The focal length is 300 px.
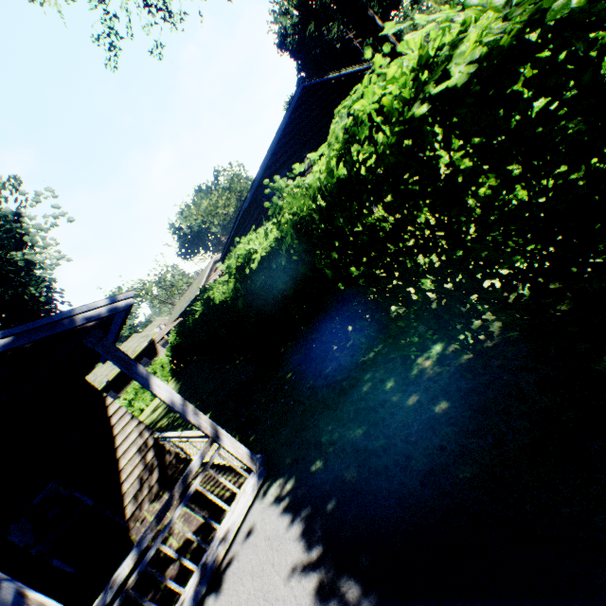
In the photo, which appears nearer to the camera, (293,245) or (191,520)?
(293,245)

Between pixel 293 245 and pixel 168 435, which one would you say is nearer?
pixel 293 245

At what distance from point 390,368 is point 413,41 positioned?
4036mm

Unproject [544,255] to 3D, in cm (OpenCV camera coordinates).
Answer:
(163, -32, 204)

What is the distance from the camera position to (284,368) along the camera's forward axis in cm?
839

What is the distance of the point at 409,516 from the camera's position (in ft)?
9.48

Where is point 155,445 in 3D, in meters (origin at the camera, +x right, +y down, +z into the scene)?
(-4.20, 4.06, 8.63)

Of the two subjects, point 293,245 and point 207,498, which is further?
point 207,498

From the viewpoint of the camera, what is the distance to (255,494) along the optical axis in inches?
198

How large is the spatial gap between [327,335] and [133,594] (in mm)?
4367

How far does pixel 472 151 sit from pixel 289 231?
205 centimetres

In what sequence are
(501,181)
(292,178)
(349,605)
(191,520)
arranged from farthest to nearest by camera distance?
(292,178) > (191,520) > (349,605) > (501,181)

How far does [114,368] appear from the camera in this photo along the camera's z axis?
3531cm

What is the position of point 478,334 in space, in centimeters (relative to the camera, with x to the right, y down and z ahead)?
(176, 32, 303)

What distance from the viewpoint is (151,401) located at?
93.6 ft

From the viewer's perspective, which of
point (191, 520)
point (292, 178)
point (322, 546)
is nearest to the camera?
point (322, 546)

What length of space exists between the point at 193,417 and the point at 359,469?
105 inches

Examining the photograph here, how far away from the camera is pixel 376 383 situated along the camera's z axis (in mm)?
4797

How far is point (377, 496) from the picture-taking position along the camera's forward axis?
3.30 meters

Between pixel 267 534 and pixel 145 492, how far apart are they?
5827 millimetres

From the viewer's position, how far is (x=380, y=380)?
4793 mm

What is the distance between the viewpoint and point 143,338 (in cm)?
3894

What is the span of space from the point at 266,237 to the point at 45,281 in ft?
58.8
